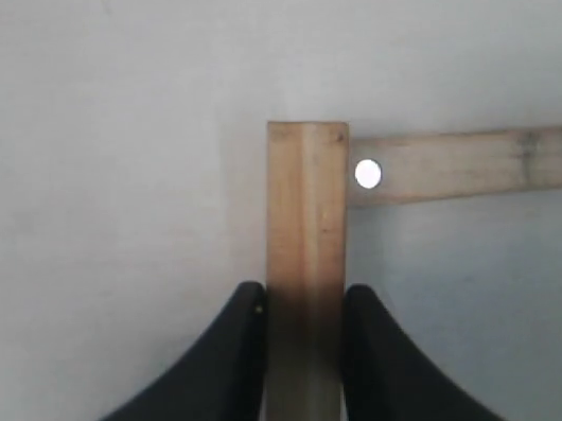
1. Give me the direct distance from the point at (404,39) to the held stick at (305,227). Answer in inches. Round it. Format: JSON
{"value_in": 3}
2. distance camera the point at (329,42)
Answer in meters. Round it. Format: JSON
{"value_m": 0.15}
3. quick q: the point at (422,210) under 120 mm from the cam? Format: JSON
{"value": false}
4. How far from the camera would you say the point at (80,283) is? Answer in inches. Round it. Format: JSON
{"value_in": 5}
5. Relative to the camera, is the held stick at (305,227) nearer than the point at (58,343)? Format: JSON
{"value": true}
